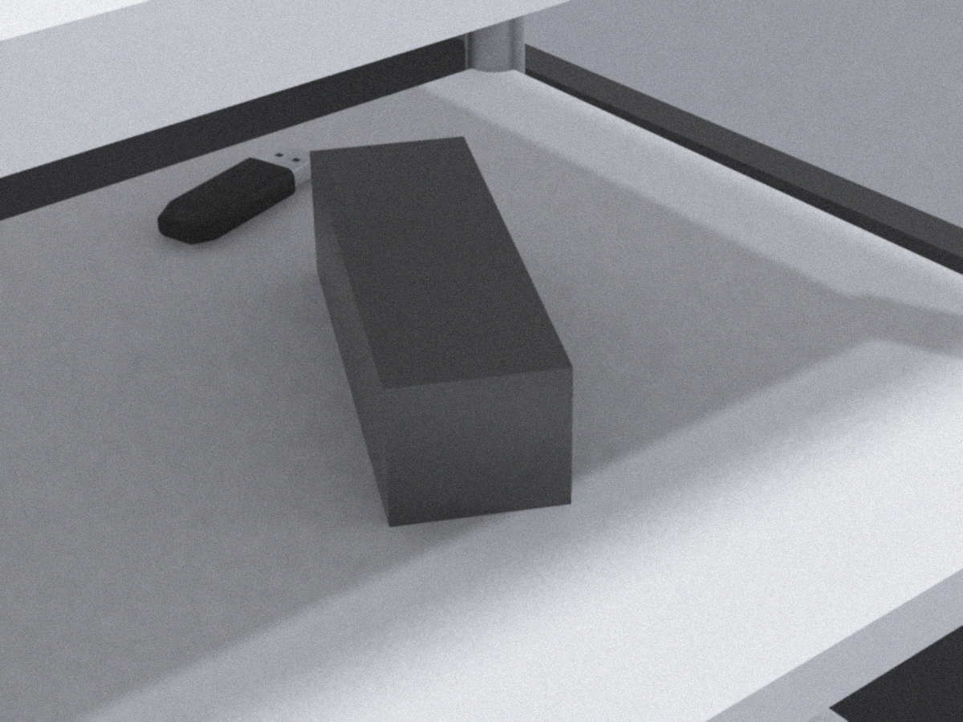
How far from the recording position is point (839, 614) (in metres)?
0.341

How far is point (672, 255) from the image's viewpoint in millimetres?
454

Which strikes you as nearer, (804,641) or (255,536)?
(804,641)

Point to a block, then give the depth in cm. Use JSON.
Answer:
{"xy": [440, 334], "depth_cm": 36.6}

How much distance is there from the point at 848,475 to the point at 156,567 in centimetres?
13.0

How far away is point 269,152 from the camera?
50.5cm

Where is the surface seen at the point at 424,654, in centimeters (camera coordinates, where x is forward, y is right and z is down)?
(33.3, -0.9, 4.9)

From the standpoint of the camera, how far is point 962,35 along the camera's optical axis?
2616 millimetres

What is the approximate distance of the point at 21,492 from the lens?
1.233 feet

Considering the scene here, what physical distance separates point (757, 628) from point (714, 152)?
53.0 cm

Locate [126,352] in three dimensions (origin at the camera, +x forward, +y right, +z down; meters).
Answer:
(0.420, -0.075, -0.002)

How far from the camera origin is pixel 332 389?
40.6 centimetres

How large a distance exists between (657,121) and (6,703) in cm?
59.3

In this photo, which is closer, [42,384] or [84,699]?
[84,699]

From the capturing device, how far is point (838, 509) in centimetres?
36.8

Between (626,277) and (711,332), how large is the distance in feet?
0.097

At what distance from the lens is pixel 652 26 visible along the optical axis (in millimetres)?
2804

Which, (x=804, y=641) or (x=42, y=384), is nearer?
(x=804, y=641)
